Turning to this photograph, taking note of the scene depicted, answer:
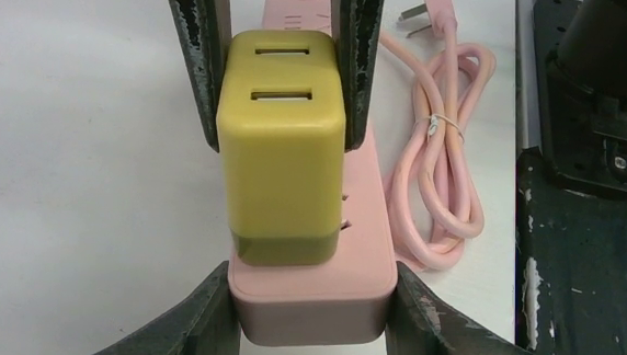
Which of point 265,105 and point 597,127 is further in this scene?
point 597,127

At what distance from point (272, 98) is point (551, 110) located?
0.241 meters

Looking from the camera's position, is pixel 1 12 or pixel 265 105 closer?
pixel 265 105

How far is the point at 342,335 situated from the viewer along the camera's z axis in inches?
4.90

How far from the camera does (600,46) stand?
274 mm

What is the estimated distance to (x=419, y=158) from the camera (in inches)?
9.33

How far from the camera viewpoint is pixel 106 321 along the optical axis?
19.3 cm

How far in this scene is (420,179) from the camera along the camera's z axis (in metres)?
0.219

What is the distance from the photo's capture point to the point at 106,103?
277mm

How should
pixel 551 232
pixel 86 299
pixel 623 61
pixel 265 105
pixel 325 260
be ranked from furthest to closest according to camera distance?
1. pixel 623 61
2. pixel 551 232
3. pixel 86 299
4. pixel 325 260
5. pixel 265 105

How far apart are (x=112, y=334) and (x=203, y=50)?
13.9cm

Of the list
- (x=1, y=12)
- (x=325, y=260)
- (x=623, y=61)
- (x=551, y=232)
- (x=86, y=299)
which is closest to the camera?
(x=325, y=260)

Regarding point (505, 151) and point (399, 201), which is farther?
point (505, 151)

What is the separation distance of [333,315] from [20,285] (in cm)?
15.5

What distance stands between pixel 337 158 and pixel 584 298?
6.98 inches

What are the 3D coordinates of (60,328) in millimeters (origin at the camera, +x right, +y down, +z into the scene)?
(-103, 61, 190)

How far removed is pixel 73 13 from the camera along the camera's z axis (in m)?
0.334

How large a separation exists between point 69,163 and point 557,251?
0.251 m

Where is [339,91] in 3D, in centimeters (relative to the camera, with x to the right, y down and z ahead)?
(0.5, -1.8, 10.1)

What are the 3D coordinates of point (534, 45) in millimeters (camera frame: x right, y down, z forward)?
(159, -95, 344)

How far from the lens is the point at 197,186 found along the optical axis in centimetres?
24.2

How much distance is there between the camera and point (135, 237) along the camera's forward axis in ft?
0.722

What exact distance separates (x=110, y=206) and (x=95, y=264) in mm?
32
